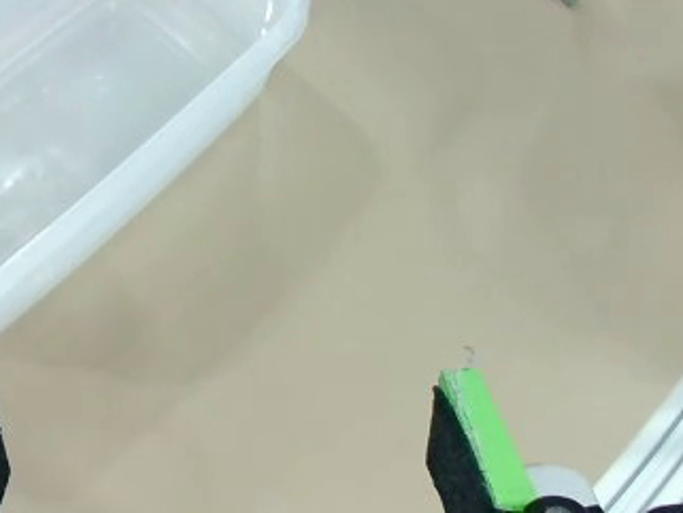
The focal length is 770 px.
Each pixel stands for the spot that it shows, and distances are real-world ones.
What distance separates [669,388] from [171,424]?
0.35 meters

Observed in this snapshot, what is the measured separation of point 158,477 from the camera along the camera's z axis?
1.485 feet

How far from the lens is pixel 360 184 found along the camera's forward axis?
536mm

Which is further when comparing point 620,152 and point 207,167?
point 620,152

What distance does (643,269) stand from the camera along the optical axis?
21.93 inches

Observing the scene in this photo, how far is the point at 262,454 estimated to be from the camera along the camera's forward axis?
46.9 centimetres

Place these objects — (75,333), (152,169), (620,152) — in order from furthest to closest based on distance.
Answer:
(620,152) → (75,333) → (152,169)

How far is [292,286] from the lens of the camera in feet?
1.66

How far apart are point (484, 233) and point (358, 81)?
144 mm

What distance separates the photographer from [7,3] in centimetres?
49.2

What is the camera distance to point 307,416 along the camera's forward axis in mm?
481

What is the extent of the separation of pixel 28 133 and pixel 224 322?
0.622 ft

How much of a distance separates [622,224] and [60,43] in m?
0.44

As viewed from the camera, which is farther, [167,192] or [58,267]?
[167,192]

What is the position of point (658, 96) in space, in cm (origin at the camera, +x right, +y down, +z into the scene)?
(27.2, -12.8, 61.1)

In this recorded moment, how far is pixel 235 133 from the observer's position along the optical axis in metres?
0.53

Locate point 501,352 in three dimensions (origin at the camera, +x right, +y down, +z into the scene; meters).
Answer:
(0.109, 0.065, 0.517)

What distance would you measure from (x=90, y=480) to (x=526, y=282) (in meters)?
0.32

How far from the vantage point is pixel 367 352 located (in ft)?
1.64

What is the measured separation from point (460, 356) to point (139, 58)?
30.6cm

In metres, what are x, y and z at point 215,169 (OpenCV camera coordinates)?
(-0.085, -0.059, 0.521)

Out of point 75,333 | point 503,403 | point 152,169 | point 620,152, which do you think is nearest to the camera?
point 152,169
